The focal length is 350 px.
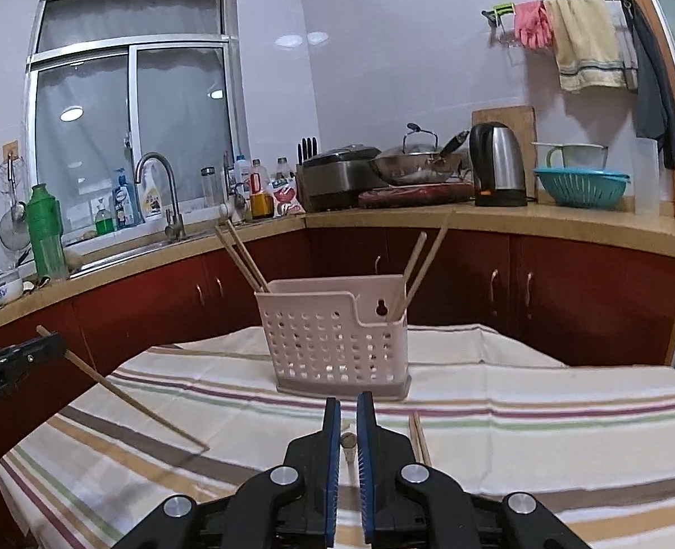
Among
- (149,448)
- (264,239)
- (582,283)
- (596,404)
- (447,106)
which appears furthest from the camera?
(447,106)

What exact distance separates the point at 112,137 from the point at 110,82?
315mm

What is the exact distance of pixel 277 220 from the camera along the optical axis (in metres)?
1.171

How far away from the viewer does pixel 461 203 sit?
3.258 feet

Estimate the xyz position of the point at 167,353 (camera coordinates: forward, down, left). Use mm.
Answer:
(645, 155, 357)

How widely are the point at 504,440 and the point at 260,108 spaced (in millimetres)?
1786

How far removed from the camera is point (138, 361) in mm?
615

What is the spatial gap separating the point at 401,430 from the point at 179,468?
258mm

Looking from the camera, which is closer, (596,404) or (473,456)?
(473,456)

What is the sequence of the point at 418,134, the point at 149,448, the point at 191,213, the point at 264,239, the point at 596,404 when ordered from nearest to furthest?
the point at 596,404 → the point at 149,448 → the point at 418,134 → the point at 264,239 → the point at 191,213

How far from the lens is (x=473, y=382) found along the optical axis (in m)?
0.408

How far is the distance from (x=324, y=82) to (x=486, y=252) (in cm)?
151.5

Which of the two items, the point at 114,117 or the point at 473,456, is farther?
the point at 114,117

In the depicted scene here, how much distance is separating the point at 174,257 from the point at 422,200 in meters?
0.721

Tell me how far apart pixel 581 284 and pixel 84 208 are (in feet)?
5.923

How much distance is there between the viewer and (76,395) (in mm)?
703

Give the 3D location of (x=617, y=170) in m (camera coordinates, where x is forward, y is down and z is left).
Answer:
(0.802, -0.377, -0.887)

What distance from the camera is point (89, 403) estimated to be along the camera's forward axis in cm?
46.6

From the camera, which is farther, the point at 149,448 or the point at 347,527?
the point at 149,448

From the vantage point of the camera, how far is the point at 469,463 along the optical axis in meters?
0.277

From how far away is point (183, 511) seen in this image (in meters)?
0.054

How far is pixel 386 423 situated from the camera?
36.4 centimetres

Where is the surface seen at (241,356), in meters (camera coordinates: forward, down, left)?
(0.585, 0.143, 0.173)
